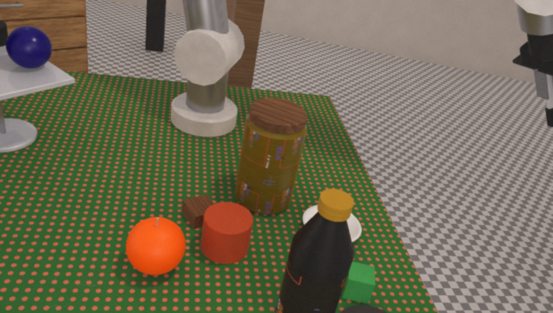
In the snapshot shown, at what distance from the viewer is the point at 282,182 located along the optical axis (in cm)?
66.3

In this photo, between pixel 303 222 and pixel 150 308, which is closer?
pixel 150 308

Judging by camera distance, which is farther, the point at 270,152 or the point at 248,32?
the point at 248,32

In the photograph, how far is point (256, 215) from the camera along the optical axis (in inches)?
27.12

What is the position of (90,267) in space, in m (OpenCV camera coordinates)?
(-0.211, 0.126, 0.561)

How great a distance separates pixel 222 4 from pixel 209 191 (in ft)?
0.947

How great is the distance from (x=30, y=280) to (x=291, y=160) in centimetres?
33.2

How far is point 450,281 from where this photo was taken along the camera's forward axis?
5.709 feet

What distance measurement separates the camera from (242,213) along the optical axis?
609mm

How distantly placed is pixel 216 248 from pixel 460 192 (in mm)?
1896

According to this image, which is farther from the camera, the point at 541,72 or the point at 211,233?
the point at 541,72

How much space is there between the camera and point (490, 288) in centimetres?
174.4

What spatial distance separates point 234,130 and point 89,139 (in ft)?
0.790

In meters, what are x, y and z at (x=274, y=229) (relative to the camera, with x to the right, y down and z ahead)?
(-0.002, 0.098, 0.671)

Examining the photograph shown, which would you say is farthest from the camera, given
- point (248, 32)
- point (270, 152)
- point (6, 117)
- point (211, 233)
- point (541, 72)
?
point (248, 32)

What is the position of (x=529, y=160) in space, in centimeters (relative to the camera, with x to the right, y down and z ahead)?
(134.8, 1.9, 264.0)

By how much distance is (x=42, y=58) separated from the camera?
670mm

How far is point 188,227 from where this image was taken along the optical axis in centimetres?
64.4

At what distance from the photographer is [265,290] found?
57.6cm

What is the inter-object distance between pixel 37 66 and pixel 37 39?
39mm

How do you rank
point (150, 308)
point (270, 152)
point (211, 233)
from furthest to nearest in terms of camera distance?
point (270, 152) → point (211, 233) → point (150, 308)

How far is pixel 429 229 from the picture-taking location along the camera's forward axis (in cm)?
197.6

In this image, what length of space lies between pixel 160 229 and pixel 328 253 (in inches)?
8.11
